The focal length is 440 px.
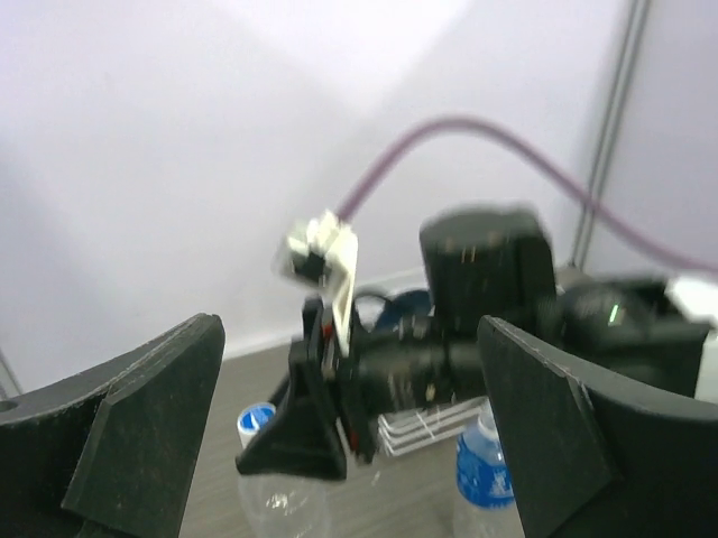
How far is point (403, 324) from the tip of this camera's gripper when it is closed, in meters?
0.14

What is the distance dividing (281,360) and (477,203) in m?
0.50

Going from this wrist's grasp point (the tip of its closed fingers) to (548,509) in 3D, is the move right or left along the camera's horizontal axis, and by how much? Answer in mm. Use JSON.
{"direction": "right", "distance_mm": 46}

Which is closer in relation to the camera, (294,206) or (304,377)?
(304,377)

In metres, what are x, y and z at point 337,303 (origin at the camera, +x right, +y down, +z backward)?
(-0.013, 0.018, -0.257)

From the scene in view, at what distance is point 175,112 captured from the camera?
0.62m

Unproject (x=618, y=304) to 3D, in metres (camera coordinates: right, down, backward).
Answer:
(0.149, 0.019, -0.251)

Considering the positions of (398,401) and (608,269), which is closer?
(398,401)

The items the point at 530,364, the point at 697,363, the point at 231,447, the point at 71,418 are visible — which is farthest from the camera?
the point at 231,447

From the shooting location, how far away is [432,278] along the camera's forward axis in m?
0.25

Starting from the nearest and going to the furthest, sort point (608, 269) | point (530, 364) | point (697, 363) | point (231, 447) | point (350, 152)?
point (530, 364), point (697, 363), point (231, 447), point (350, 152), point (608, 269)

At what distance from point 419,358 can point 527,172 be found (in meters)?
0.77

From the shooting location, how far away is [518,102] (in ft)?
2.73

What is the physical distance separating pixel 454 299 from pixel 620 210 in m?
0.90

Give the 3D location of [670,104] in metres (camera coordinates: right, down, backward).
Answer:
(0.584, -0.314, -0.820)

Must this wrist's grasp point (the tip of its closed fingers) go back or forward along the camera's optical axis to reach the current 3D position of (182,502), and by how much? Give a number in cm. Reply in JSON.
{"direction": "back", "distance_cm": 3.4}

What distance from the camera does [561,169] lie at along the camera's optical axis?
951 millimetres

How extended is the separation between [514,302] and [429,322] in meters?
0.06

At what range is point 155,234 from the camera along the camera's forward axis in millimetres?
685

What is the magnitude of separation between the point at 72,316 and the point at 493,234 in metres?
0.71

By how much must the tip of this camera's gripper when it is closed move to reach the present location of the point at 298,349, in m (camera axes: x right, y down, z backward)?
(-0.032, 0.027, -0.109)

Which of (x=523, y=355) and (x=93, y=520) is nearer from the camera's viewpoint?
(x=93, y=520)

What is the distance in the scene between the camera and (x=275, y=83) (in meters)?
0.66

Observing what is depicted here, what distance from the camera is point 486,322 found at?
145mm

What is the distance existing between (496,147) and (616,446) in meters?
0.86

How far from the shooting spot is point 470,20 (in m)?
0.72

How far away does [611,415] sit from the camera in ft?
0.24
